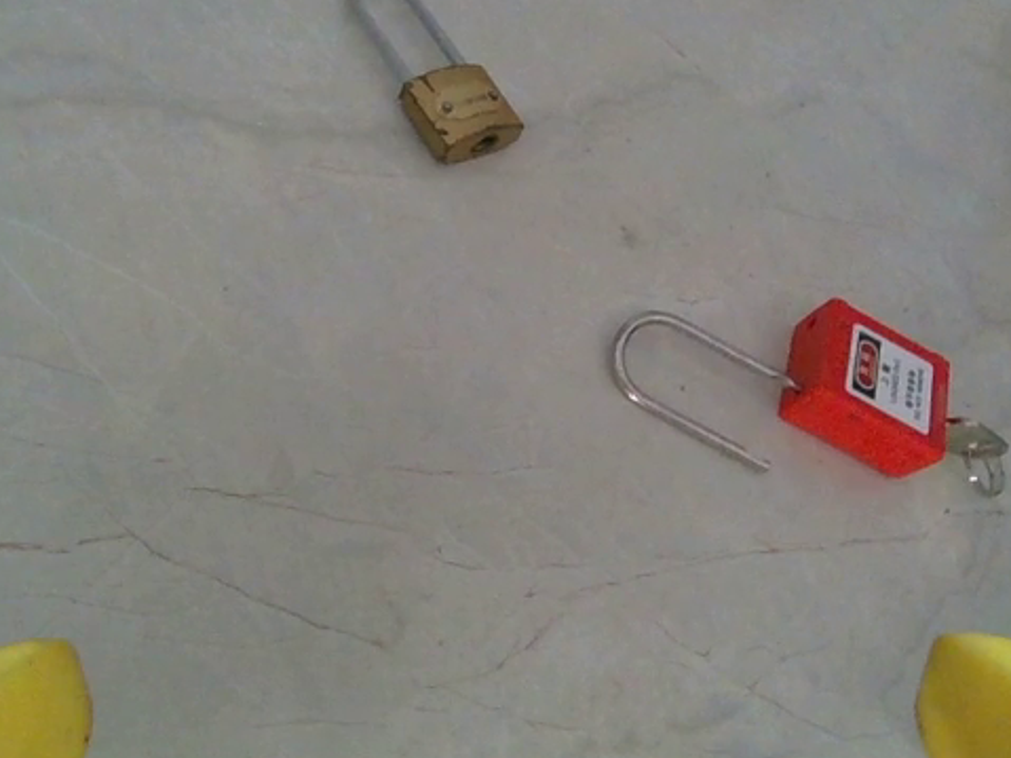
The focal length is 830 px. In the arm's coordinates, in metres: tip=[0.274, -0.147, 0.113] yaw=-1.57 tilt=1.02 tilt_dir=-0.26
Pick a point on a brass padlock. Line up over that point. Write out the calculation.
Brass padlock: pixel (456, 110)
Spot straight below the gripper: (320, 754)
Offset right in the picture ≈ 0.019 m
Offset up in the picture ≈ 0.172 m
Picture right, in the arm's axes = (cos(yaw), sin(yaw)) = (cos(-1.57), sin(-1.57)) = (0.001, -1.000)
Picture up, in the arm's axes = (-sin(yaw), cos(yaw)) = (1.000, 0.001)
Move = offset right × picture right + offset up × picture up = 0.019 × (0.001, -1.000) + 0.172 × (1.000, 0.001) = (0.172, -0.019) m
Goal = tip + move = (0.274, -0.147) + (0.172, -0.019) = (0.446, -0.166) m
Distance to move = √(0.172² + (-0.019)²) = 0.173 m
Lined up already (within 0.02 m)? 0.173 ≥ 0.02, so no
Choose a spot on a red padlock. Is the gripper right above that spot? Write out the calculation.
Red padlock: pixel (864, 387)
Spot straight below the gripper: (320, 754)
Offset right in the picture ≈ 0.145 m
Offset up in the picture ≈ 0.100 m
Picture right, in the arm's axes = (cos(yaw), sin(yaw)) = (cos(-1.57), sin(-1.57)) = (0.001, -1.000)
Picture up, in the arm's axes = (-sin(yaw), cos(yaw)) = (1.000, 0.001)
Move = offset right × picture right + offset up × picture up = 0.145 × (0.001, -1.000) + 0.100 × (1.000, 0.001) = (0.100, -0.145) m
Goal = tip + move = (0.274, -0.147) + (0.100, -0.145) = (0.374, -0.292) m
Distance to move = √(0.100² + (-0.145)²) = 0.176 m
Lined up (within 0.02 m)? 0.176 ≥ 0.02, so no
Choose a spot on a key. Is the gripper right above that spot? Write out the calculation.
Key: pixel (978, 452)
Spot straight below the gripper: (320, 754)
Offset right in the picture ≈ 0.200 m
Offset up in the picture ≈ 0.092 m
Picture right, in the arm's axes = (cos(yaw), sin(yaw)) = (cos(-1.57), sin(-1.57)) = (0.001, -1.000)
Picture up, in the arm's axes = (-sin(yaw), cos(yaw)) = (1.000, 0.001)
Move = offset right × picture right + offset up × picture up = 0.200 × (0.001, -1.000) + 0.092 × (1.000, 0.001) = (0.092, -0.200) m
Goal = tip + move = (0.274, -0.147) + (0.092, -0.200) = (0.366, -0.347) m
Distance to move = √(0.092² + (-0.200)²) = 0.220 m
Lined up (within 0.02 m)? 0.220 ≥ 0.02, so no
